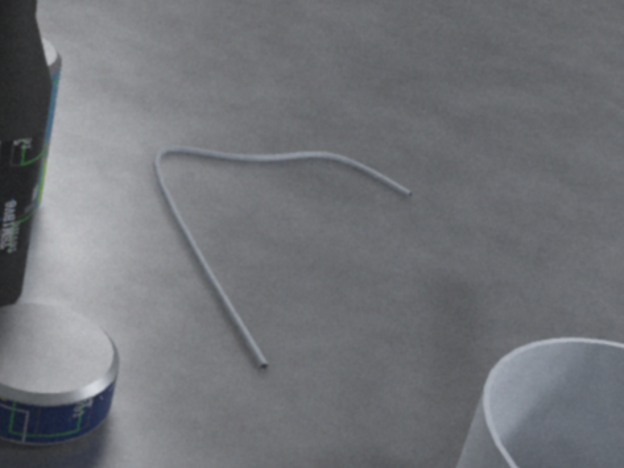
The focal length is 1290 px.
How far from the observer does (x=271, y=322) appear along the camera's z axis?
0.812m

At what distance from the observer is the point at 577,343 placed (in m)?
0.696

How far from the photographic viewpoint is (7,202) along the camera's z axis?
716 millimetres

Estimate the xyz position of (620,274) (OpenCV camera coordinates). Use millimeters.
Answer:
(232, 31, 973)

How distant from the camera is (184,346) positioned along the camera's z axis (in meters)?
0.769

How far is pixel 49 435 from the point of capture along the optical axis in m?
0.660

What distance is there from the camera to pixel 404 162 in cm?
104.9

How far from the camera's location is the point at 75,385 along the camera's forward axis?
66.0 cm

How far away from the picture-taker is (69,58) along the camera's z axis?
1.068 meters

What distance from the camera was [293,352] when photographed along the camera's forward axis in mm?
790

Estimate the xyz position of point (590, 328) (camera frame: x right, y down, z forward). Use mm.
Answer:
(193, 66, 896)
